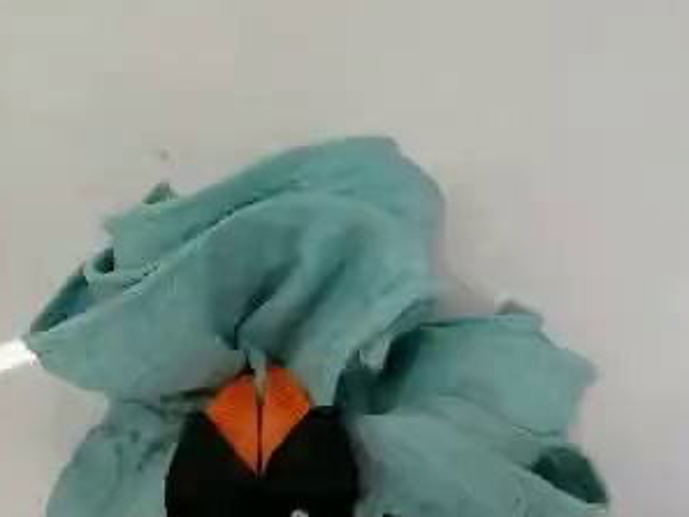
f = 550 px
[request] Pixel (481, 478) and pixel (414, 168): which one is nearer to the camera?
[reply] pixel (481, 478)
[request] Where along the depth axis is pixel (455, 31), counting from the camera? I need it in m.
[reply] 0.230 m
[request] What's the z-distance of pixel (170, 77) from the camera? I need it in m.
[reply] 0.233 m
